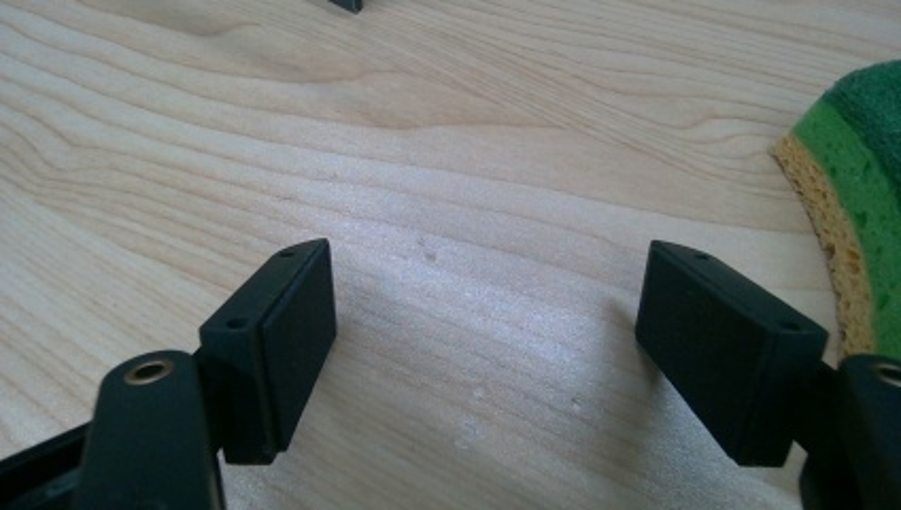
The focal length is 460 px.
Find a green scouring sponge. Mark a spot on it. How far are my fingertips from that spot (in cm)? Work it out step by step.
Where the fingertips would meet: at (485, 290), depth ≈ 11.2 cm
Green scouring sponge: at (836, 154), depth ≈ 11.0 cm
Forward = object depth - fingertip depth = 11.0 - 11.2 = -0.2 cm
Right of the fingertips ≈ 8.4 cm
Down from the fingertips ≈ -3.3 cm
Total distance = √(forward² + right² + down²) = √((-0.2)² + 8.4² + (-3.3)²) = 9.0 cm
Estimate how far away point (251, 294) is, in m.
0.072
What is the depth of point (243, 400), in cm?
6.6
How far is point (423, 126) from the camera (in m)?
0.134
